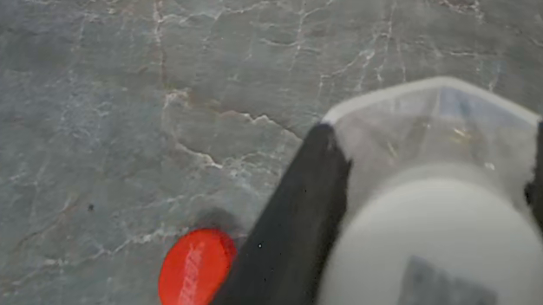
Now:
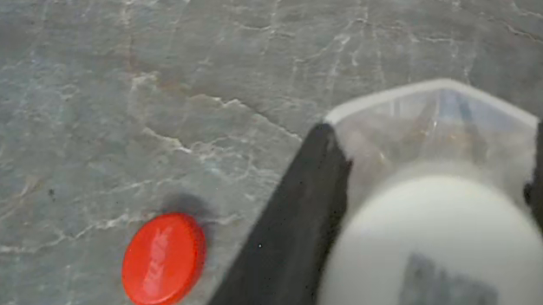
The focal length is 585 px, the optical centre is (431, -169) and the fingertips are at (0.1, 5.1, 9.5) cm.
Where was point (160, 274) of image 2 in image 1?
[194, 289]
